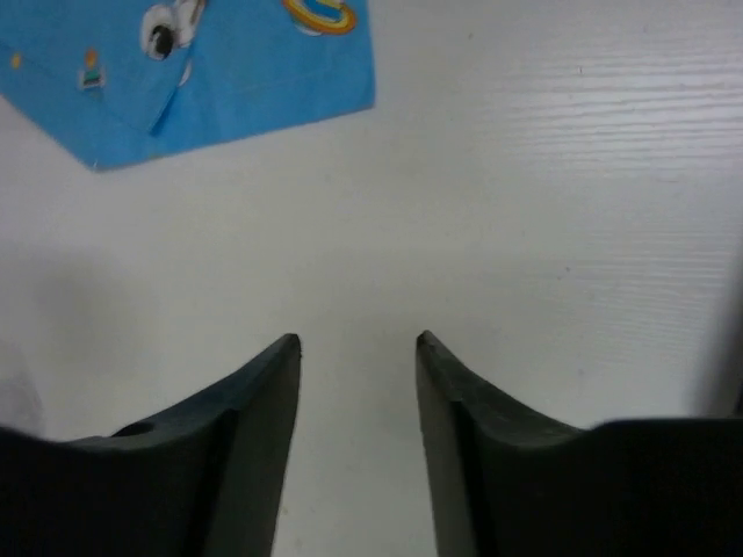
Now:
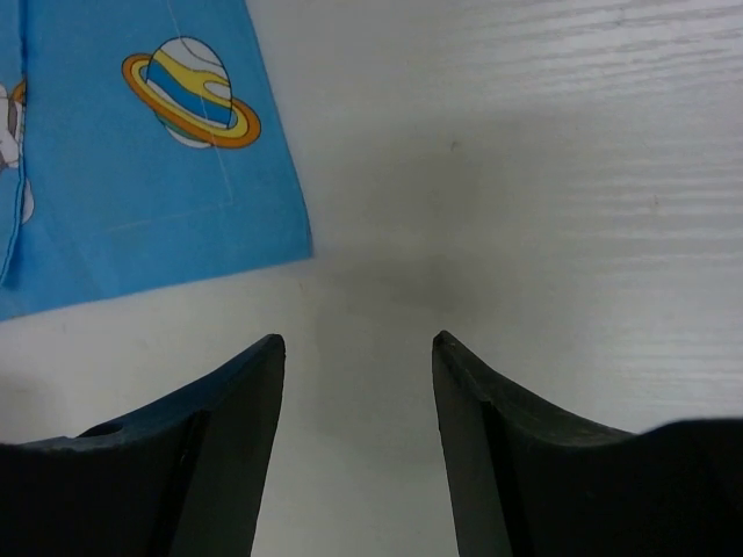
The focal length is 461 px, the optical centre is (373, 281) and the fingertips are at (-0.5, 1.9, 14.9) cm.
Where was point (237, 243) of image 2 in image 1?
[326, 98]
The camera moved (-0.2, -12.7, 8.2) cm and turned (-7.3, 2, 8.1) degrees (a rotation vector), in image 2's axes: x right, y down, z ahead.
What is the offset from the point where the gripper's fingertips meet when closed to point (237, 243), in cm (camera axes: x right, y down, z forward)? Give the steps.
Same point in image 1: (326, 98)
Lens distortion: small
With the camera's turn undone = (326, 98) rotated by (7.3, -2, -8.1) degrees = (275, 35)
Shift in y = 35 - 243 = -208 px
Pixels from centre = 35 - 281 = -246 px
Depth = (focal length * move down - pixels from centre * move ahead) / shift = (461 * (-12.7) - (-246) * 8.2) / (-208) = (-5854.7 - (-2017.2)) / (-208) = -3837.5 / (-208) = 18.4 cm
Right of the camera = (x - centre x) * depth / focal length = (237 - 373) * 18.4 / 461 = -5.4 cm
Down from the camera = (y - centre y) * depth / focal length = (243 - 281) * 18.4 / 461 = -1.5 cm
From the fingertips = (right, down, depth) - fingertips = (-5.4, -1.5, 18.4) - (-0.5, 1.9, 14.9) = (-4.9, -3.4, 3.5) cm
Between the fingers? no
